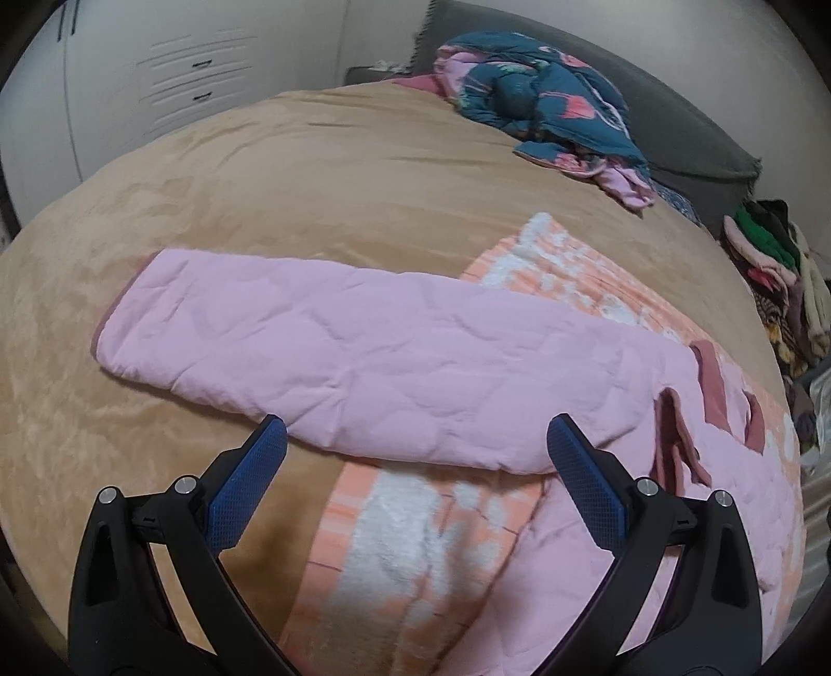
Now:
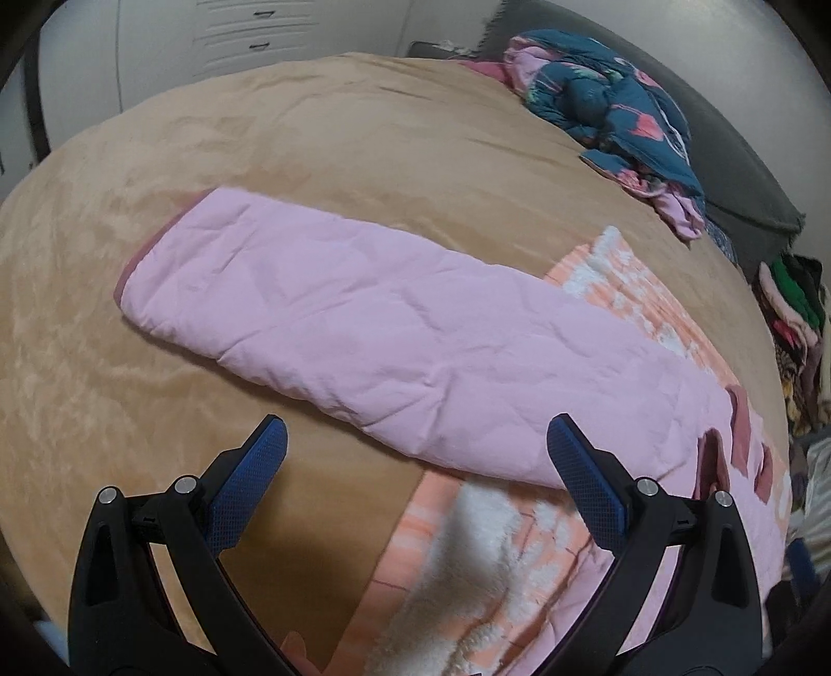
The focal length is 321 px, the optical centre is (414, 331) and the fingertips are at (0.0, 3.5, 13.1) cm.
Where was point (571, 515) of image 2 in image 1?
[505, 494]
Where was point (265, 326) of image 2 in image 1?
[201, 357]
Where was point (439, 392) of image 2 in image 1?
[342, 391]
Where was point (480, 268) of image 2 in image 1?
[387, 279]
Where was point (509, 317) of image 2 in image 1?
[409, 317]
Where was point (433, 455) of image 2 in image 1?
[343, 446]
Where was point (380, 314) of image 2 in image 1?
[291, 334]
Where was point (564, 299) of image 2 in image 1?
[475, 291]
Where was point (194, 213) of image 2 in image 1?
[145, 274]
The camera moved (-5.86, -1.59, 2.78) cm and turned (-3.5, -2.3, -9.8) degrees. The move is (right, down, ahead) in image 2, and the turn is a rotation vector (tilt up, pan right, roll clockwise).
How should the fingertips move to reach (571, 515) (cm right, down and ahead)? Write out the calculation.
In image 1: (505, 494)
Lens distortion: too large to triangulate
Depth by eye ≈ 17.4 cm
Right of the camera ≈ 10.8 cm
Down from the camera ≈ 12.7 cm
From the fingertips = (right, down, depth) - fingertips = (10.8, 12.7, 17.4) - (0.0, 3.5, 13.1) = (10.8, 9.2, 4.3) cm
Between the fingers? no
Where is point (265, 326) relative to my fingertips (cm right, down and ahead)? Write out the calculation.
In image 1: (201, 357)
Lens distortion: too large to triangulate
Depth by eye ≈ 17.1 cm
Right of the camera ≈ -8.6 cm
Down from the camera ≈ -0.3 cm
From the fingertips = (right, down, depth) - fingertips = (-8.6, -0.3, 17.1) - (0.0, 3.5, 13.1) = (-8.6, -3.8, 4.0) cm
Between the fingers? no
